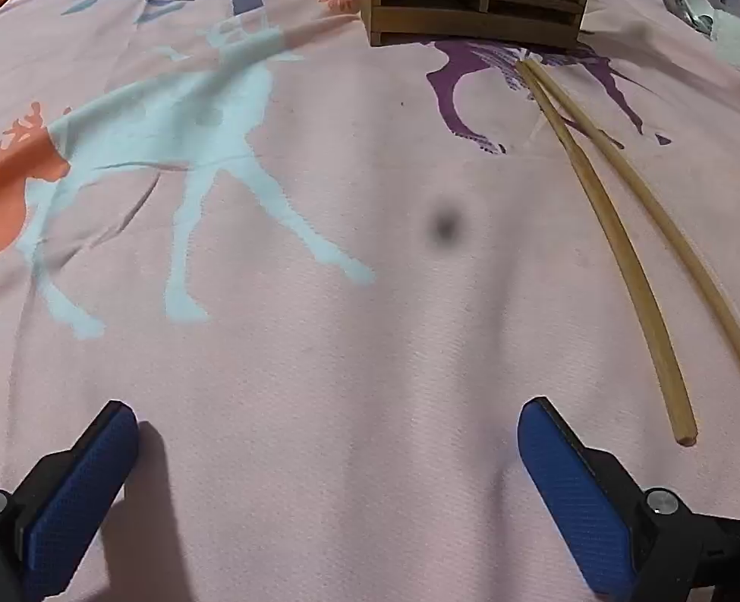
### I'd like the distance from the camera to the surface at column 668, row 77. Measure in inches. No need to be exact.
Close to 10 inches.

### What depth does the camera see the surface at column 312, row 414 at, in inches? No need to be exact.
Maybe 5 inches.

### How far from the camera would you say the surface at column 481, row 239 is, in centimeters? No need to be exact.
About 15 centimeters.

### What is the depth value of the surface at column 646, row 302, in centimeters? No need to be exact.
Estimated at 14 centimeters.

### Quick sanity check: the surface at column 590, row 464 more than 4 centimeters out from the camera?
yep

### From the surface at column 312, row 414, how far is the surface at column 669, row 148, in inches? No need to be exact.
About 9 inches apart.

